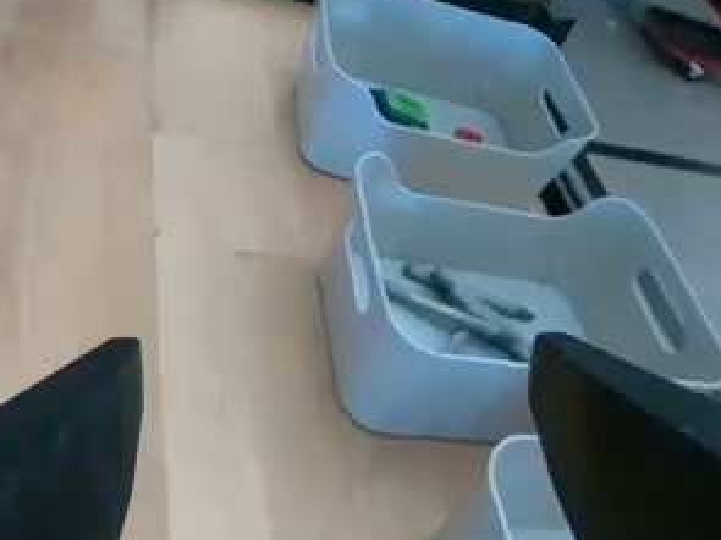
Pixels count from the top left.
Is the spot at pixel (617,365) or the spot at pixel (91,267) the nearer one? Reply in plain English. Comparing the spot at pixel (617,365) and the spot at pixel (91,267), the smaller distance from the camera belongs to the spot at pixel (617,365).
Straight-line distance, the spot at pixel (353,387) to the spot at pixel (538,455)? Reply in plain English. The spot at pixel (353,387) and the spot at pixel (538,455) are 97 mm apart.
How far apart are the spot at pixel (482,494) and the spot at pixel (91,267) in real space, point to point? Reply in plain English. The vector from the spot at pixel (482,494) to the spot at pixel (91,267) has a length of 231 mm.
